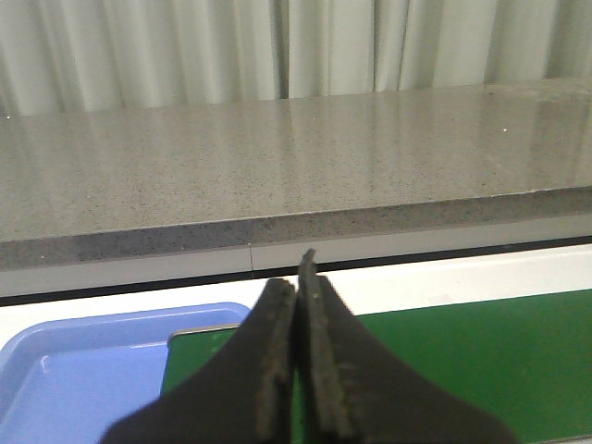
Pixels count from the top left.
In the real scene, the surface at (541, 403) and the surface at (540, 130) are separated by 59.4 cm, point to point.
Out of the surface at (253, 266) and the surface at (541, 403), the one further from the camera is the surface at (253, 266).
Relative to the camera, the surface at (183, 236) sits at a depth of 57.9 cm.
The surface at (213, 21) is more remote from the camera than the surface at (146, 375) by 60.1 cm.
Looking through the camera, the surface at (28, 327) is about 50.2 cm away.
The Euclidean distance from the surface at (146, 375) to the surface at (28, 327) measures 14.9 cm.
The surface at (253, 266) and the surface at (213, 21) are 69.6 cm apart.
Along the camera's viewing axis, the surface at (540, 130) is 80.4 cm out.
